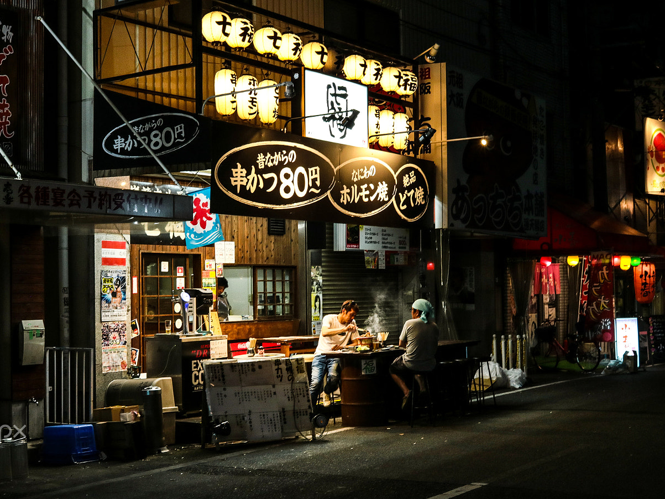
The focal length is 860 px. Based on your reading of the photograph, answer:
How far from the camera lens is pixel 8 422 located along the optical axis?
1206 cm

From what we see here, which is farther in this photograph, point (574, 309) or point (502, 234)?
point (574, 309)

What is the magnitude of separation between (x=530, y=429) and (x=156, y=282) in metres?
6.69

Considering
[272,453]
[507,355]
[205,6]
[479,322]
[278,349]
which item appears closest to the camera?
[272,453]

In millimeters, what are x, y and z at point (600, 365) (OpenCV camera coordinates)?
(7123, 3098, 22964)

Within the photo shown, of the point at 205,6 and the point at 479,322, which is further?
the point at 479,322

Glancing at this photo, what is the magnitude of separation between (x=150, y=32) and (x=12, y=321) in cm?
538

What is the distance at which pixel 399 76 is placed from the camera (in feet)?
59.4

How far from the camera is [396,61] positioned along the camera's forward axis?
59.9 feet

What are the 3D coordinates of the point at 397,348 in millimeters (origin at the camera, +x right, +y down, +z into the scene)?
(1057, 1612, 14087)

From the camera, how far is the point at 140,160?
41.2 ft

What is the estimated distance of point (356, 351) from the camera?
45.1 feet

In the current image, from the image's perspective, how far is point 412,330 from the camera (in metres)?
13.3

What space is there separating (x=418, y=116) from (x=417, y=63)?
3.74 feet

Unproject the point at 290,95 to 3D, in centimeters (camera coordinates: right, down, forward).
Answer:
(-65, -237, 1329)

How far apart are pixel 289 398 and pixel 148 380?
6.77 feet

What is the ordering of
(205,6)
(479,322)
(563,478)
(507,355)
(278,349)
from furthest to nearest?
(479,322), (507,355), (278,349), (205,6), (563,478)

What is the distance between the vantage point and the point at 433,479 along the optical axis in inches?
362

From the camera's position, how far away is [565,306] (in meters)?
27.3

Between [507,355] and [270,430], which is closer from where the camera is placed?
[270,430]

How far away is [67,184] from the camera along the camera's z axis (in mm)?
9847

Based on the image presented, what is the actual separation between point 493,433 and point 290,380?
3.00 meters

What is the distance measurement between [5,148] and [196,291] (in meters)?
4.03
